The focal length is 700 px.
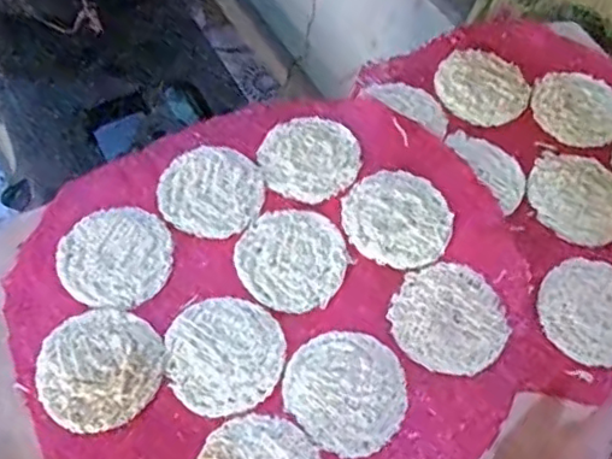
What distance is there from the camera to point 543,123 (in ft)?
1.949

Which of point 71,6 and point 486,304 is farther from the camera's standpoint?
point 71,6

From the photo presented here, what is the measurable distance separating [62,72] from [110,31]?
0.335ft

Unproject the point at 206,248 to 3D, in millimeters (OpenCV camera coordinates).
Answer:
(-73, 14, 510)

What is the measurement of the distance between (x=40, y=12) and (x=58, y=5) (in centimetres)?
3.0

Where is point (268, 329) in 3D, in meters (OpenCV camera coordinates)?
(-0.026, 0.069, 0.479)

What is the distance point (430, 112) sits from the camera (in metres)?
0.588

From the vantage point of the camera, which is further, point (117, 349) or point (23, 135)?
point (23, 135)

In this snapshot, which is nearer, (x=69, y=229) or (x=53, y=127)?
(x=69, y=229)

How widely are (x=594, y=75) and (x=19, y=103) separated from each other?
854 millimetres

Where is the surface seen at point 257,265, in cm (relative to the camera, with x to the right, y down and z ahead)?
(-3.5, 2.6, 50.4)

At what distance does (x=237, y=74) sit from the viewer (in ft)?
4.248

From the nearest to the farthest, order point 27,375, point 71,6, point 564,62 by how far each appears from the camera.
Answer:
point 27,375 → point 564,62 → point 71,6

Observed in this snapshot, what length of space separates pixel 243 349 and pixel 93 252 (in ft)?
0.434

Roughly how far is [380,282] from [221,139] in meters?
0.179

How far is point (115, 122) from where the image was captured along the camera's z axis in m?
1.203

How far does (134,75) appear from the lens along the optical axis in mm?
1195

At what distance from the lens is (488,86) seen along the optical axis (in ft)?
2.009

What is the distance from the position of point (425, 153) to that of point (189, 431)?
279 millimetres

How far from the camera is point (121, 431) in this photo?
44.6cm

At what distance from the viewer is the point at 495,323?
19.29 inches

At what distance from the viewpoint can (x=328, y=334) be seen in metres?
0.480

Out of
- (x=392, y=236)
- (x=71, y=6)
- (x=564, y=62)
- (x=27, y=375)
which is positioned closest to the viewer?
(x=27, y=375)
